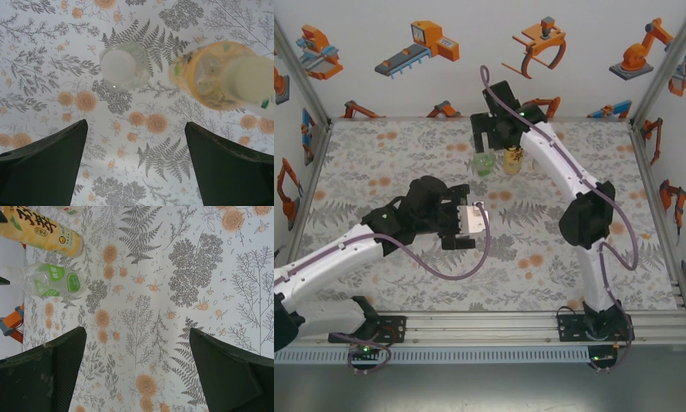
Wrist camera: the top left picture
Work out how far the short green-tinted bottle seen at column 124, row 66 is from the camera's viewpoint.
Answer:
Approximately 16.0 centimetres
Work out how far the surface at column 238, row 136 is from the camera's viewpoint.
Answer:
Approximately 32.8 centimetres
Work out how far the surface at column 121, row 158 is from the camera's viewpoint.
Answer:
Approximately 35.3 centimetres
